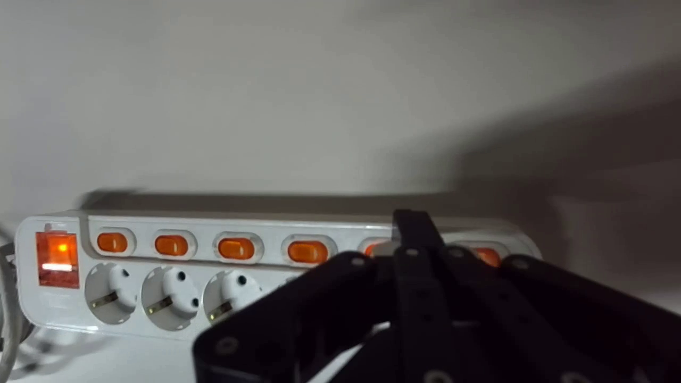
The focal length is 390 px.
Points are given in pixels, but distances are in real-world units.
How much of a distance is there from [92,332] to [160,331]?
0.05 metres

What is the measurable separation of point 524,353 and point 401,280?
35 mm

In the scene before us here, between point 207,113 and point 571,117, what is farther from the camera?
point 207,113

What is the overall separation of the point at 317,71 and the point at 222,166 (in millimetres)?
87

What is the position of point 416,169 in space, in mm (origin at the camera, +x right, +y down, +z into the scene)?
(43, -13, 225)

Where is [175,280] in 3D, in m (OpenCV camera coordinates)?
(-0.104, 0.055, 0.244)

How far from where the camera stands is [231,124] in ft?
0.82

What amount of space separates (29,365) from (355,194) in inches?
11.76

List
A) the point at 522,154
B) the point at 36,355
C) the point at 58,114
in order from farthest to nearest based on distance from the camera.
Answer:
the point at 36,355 → the point at 58,114 → the point at 522,154

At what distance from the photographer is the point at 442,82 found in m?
0.22

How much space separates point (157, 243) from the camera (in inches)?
9.04

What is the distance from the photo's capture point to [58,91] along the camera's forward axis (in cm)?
28.2

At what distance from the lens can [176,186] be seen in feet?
0.87

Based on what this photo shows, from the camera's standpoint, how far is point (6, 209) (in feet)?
0.99

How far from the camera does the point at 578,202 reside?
206 millimetres

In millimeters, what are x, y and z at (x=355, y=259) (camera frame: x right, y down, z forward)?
(4, 20, 120)

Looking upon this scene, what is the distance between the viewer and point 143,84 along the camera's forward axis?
0.26 m

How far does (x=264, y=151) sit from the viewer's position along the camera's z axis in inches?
9.70

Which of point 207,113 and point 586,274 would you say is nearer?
point 586,274

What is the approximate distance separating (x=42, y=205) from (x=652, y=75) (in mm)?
398

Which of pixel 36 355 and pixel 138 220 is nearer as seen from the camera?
pixel 138 220

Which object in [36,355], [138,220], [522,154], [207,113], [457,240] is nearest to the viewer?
[457,240]

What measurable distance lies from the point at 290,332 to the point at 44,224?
9.17 inches
